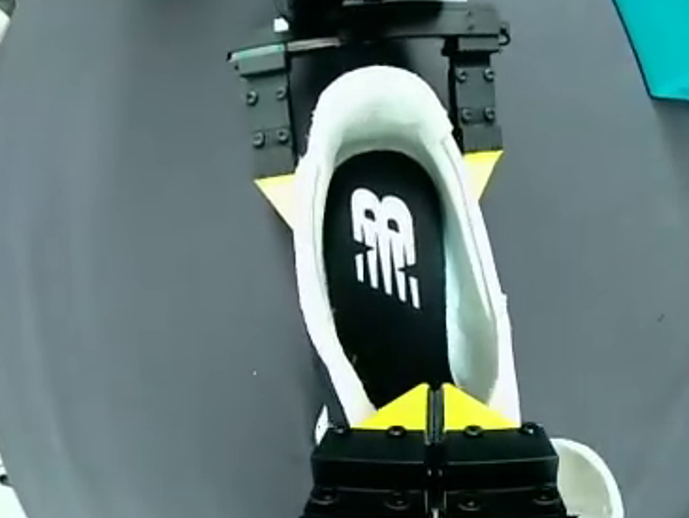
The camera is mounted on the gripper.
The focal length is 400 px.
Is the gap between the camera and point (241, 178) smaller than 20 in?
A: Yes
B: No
A
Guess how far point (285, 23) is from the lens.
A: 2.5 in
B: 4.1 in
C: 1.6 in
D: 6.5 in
D
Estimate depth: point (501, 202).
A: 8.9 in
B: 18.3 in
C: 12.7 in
A
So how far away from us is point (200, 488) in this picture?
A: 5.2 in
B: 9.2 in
B
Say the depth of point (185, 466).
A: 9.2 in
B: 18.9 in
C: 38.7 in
A
